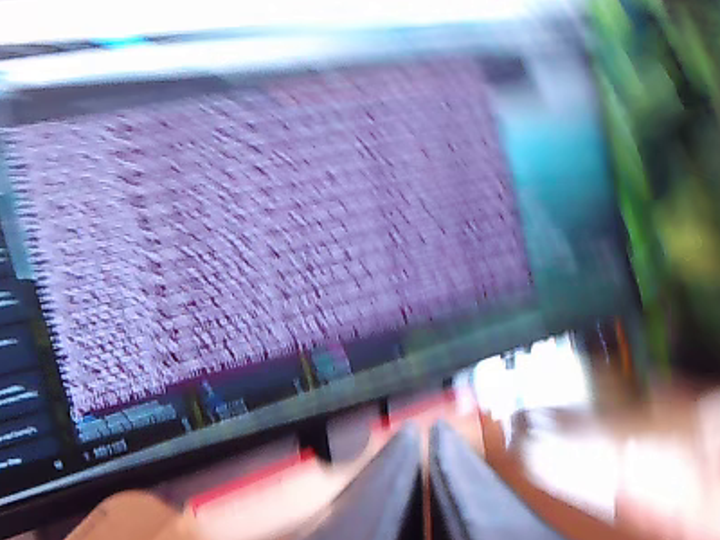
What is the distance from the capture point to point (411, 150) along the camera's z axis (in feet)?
2.017

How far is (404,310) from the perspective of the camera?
607 millimetres

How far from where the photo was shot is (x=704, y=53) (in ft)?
2.783

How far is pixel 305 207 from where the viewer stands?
58.1 centimetres

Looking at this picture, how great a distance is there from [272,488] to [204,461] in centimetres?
6.2

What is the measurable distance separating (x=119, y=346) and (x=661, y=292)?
0.515m

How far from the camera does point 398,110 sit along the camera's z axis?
0.613 metres

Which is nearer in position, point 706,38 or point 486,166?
point 486,166

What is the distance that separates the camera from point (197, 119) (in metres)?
0.557

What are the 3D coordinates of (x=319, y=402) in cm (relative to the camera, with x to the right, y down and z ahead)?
(-2.9, 9.4, 57.9)

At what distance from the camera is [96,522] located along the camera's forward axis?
0.480 metres

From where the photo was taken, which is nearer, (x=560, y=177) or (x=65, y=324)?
(x=65, y=324)

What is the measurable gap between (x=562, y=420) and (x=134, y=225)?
0.452m

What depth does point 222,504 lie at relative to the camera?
49.9 centimetres

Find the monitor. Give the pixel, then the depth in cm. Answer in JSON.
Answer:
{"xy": [260, 260], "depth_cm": 56.7}

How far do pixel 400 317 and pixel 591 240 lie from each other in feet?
0.617

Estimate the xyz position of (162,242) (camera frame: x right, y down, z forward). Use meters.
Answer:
(-0.129, -0.018, 0.544)
